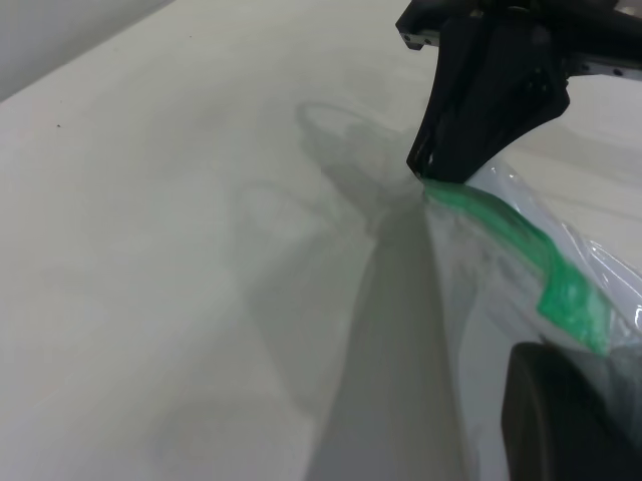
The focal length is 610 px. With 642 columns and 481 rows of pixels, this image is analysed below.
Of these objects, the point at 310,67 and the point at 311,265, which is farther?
the point at 310,67

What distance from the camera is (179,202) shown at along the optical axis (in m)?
0.295

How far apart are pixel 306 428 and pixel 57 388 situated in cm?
8.6

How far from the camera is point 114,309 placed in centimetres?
24.3

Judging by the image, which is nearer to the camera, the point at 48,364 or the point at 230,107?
the point at 48,364

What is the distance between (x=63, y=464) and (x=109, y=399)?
2.7 centimetres

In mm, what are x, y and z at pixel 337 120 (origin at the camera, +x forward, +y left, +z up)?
(343, -5, 71)

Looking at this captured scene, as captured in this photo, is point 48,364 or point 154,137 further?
point 154,137

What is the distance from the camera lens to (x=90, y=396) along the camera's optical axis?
0.700 ft

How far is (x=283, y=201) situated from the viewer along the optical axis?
0.993ft

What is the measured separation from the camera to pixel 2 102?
32.3cm

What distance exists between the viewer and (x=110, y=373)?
222 millimetres

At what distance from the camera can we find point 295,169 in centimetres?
31.9

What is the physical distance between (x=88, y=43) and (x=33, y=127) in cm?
10.2

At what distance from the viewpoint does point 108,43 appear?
15.43 inches

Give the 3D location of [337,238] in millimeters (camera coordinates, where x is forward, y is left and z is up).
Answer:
(279, -4, 4)

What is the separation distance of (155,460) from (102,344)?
51 mm
